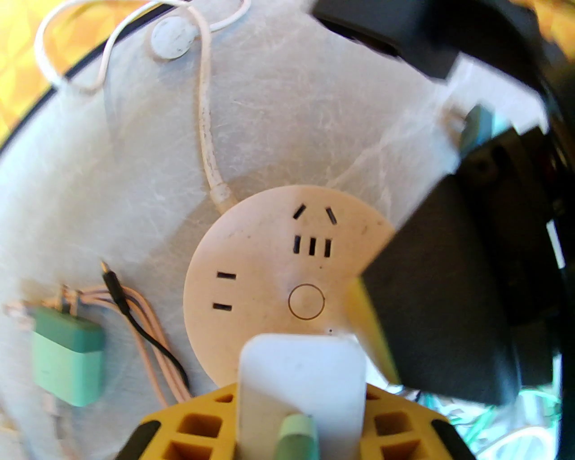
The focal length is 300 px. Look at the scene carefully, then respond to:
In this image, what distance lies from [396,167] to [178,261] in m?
0.135

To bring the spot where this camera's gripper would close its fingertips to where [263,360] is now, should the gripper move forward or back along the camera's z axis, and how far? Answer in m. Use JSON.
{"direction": "back", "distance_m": 0.033}

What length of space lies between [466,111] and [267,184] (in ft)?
0.553

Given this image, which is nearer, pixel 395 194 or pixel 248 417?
pixel 248 417

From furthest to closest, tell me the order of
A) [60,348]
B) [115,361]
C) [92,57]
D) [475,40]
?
[92,57], [115,361], [60,348], [475,40]

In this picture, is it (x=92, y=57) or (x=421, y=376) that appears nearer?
(x=421, y=376)

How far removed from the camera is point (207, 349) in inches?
4.57

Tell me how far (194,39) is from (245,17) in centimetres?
5.0

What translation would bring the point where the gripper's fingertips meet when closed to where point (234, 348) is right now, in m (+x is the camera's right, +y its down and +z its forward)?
(-0.016, -0.002, 0.024)

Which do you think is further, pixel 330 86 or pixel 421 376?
pixel 330 86

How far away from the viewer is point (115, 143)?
166 millimetres

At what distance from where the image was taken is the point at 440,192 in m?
0.056

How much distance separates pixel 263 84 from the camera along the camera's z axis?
0.181m

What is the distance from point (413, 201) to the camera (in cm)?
16.4

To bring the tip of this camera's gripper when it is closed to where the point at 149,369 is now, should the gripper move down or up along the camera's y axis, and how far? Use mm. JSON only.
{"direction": "down", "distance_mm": 21}

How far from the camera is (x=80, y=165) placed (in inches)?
6.36

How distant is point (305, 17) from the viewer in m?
0.205

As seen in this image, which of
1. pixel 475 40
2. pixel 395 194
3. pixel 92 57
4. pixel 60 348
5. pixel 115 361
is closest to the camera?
pixel 475 40

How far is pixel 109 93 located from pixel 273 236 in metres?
0.180

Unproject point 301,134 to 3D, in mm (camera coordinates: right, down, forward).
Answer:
(8, -63, 172)

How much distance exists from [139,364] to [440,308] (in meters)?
0.144

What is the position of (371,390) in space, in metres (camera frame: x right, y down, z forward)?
(0.025, 0.044, 0.078)

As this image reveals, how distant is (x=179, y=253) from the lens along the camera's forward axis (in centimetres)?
15.1

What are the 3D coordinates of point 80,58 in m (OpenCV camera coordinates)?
(-0.208, -0.184, 0.196)

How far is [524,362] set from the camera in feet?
0.163

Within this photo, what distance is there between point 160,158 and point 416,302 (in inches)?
6.24

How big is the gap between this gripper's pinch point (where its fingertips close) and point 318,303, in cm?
3.9
